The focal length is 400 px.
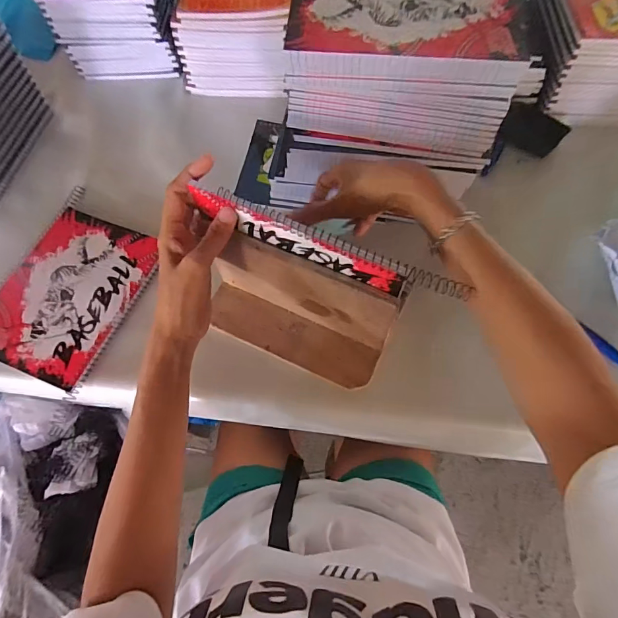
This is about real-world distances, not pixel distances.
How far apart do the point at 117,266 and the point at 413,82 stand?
1.205 ft

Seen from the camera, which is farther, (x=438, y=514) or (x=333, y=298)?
(x=438, y=514)

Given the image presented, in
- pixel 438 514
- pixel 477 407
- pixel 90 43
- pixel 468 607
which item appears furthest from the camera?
pixel 90 43

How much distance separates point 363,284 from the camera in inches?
13.51

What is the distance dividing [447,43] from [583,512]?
354 mm

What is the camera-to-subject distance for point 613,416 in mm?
253

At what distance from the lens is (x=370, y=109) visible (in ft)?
1.25

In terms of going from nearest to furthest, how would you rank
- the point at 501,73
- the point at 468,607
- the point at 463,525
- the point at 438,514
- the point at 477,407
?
the point at 468,607 < the point at 501,73 < the point at 477,407 < the point at 438,514 < the point at 463,525

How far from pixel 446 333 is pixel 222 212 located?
28.6 centimetres

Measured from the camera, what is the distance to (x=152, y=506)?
32.4cm

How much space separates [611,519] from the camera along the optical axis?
226mm

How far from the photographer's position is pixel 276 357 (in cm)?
43.1

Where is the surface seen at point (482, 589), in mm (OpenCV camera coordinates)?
(440, 710, 1020)

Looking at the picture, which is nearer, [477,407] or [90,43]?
[477,407]

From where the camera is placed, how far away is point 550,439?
11.31 inches

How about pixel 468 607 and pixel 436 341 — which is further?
pixel 436 341

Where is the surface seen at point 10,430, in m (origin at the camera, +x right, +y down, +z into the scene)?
(-0.360, 0.147, 0.486)

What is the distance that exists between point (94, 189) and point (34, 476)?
0.37 metres

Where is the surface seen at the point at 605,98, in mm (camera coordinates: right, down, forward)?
(383, -273, 522)

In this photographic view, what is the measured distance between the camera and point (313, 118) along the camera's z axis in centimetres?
39.6

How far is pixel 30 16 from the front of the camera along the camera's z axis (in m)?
0.62

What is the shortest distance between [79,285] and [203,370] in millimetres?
176

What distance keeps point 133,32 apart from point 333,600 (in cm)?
69.4
